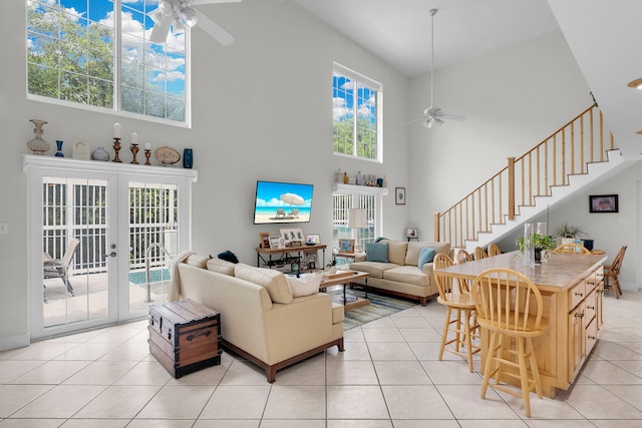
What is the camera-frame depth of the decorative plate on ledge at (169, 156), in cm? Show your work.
Opposite edges: (154, 156), (180, 156)
Physical span across the line of sight ≈ 36.1 cm
Span in the image = 180 - 154 = 26 px
Focal length ≈ 340 px
Distance from the camera = focal length * physical span / span in the image = 340 * 36.1 / 26 = 472.1 cm
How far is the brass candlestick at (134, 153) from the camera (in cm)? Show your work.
Opposite edges: (134, 143), (134, 164)
Physical span across the line of sight ≈ 26.7 cm
Span in the image = 164 - 143 = 21 px
Distance from the camera = focal length * physical span / span in the image = 340 * 26.7 / 21 = 432.3 cm
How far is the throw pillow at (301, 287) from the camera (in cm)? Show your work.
Opposite edges: (287, 282), (322, 279)
Physical span across the line of sight ≈ 34.0 cm
Span in the image = sqrt((322 - 287)^2 + (282 - 279)^2) = 35 px
Distance from the camera = focal length * physical span / span in the image = 340 * 34.0 / 35 = 330.3 cm
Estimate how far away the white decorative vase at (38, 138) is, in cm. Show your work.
Opposite edges: (38, 119), (38, 154)
Physical span across the line of sight ≈ 38.4 cm
Span in the image = 154 - 119 = 35 px
Distance from the camera = focal length * physical span / span in the image = 340 * 38.4 / 35 = 373.0 cm
